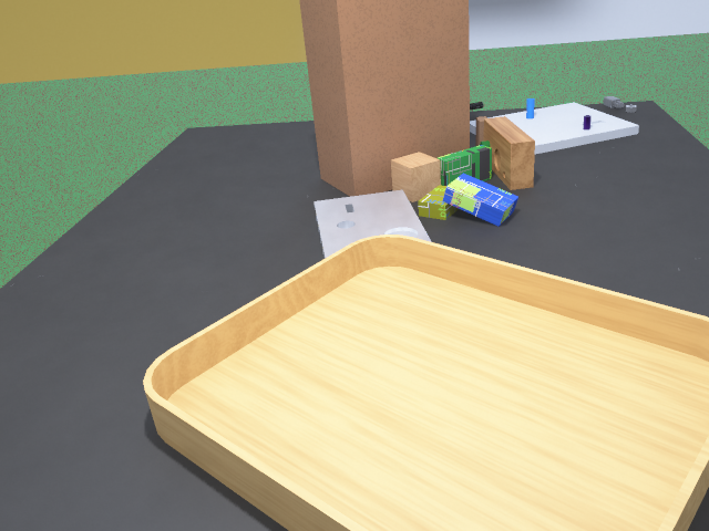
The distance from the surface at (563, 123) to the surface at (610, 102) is 15 cm.
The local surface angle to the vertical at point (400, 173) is 0°.
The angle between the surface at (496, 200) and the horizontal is 16°.
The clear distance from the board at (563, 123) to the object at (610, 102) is 5 cm.
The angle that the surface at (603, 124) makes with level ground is 1°.
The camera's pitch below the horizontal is 28°.
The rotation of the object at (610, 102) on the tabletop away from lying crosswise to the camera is 79°.
